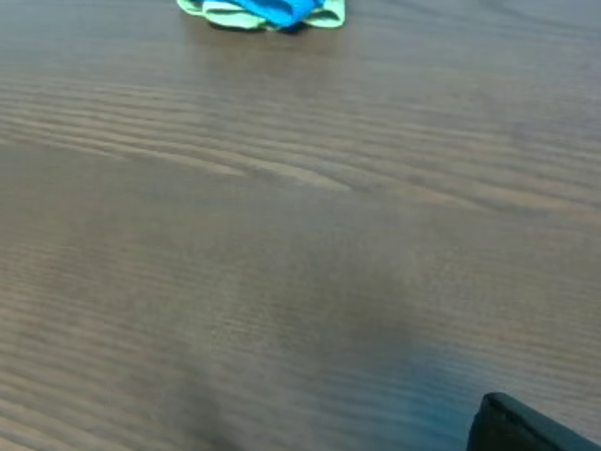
in the picture how much farther away pixel x=81, y=79 is than pixel x=208, y=418
Answer in centimetres. 16.6cm
which one is more distant pixel x=451, y=443 or pixel x=305, y=89 Pixel x=305, y=89
Estimate how far from the lens pixel x=66, y=270 is. Answer in centimetres. 26.8cm
Which one is closer to the lens, pixel x=308, y=64 or pixel x=390, y=2, in this image? Pixel x=308, y=64
